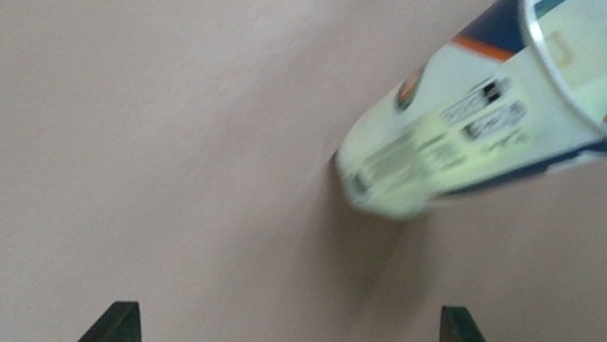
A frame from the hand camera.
### vertical offset, wrist-cam image, gripper line to the can
Measure in inches.
Up by 3.0 inches.

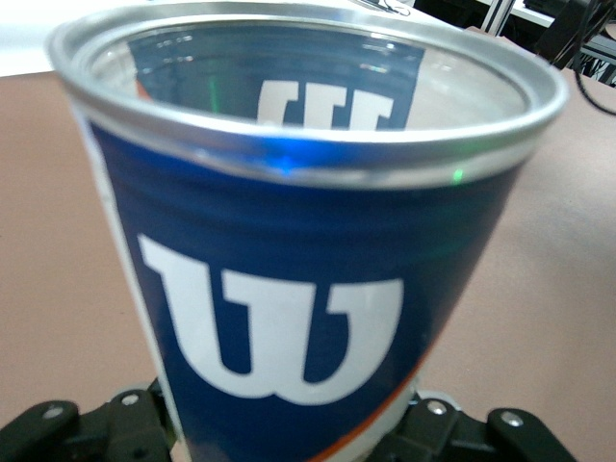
### vertical offset, wrist-cam image, gripper line to the can at (290, 279)
Measure in inches.
Up by 2.4 inches.

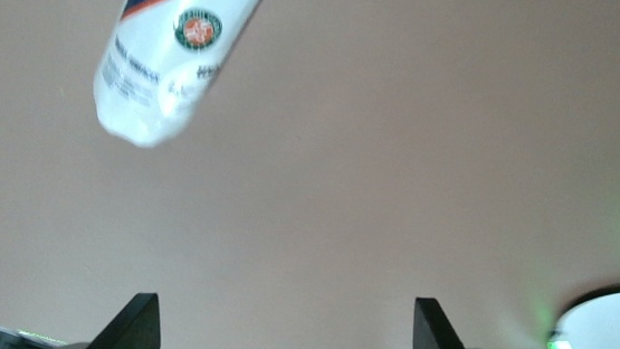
### vertical offset, wrist-cam image, gripper line to the can
Measure in inches.
Up by 5.5 inches.

